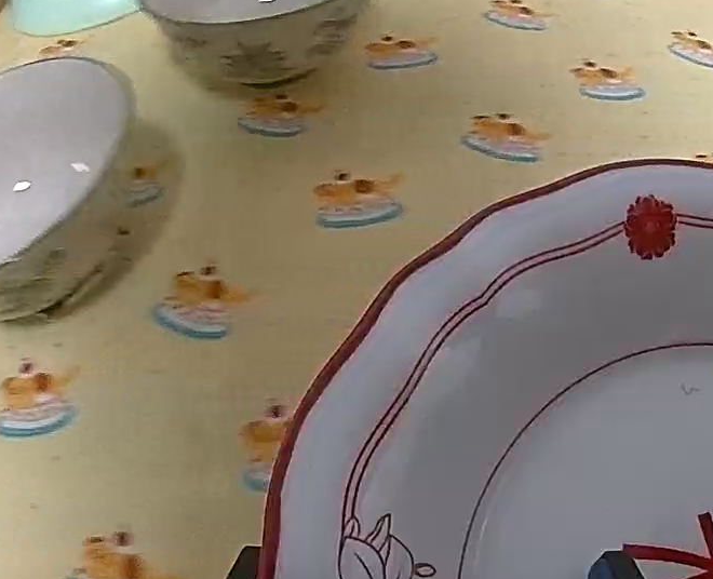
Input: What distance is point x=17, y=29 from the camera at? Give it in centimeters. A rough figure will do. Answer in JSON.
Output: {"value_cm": 43}
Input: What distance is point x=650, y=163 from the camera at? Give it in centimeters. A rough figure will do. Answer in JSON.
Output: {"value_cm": 13}
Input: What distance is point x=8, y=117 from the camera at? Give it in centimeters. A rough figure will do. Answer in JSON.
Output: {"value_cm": 27}
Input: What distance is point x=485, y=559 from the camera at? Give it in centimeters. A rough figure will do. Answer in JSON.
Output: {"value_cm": 11}
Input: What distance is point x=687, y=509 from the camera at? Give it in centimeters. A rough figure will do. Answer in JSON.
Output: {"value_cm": 12}
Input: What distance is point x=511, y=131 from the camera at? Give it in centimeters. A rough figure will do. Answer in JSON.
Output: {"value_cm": 32}
